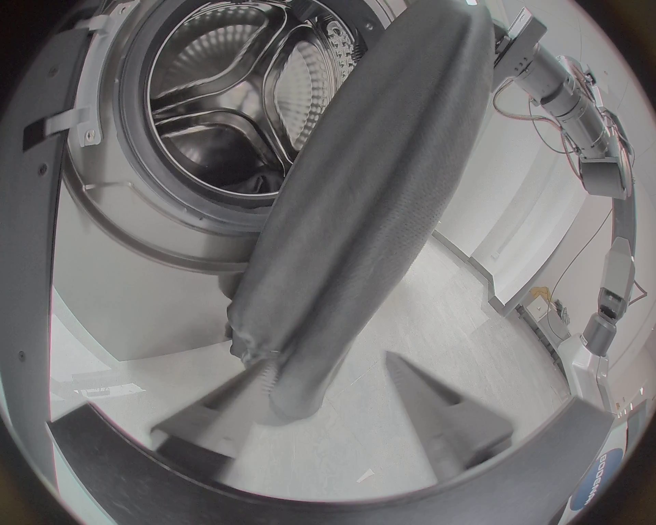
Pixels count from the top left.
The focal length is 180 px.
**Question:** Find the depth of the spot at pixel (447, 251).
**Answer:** approximately 192.8 cm

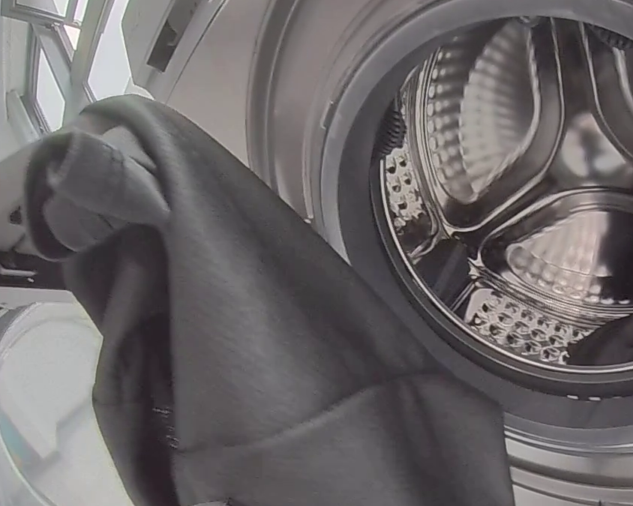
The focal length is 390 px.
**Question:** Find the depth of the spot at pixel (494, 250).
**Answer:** approximately 54.7 cm

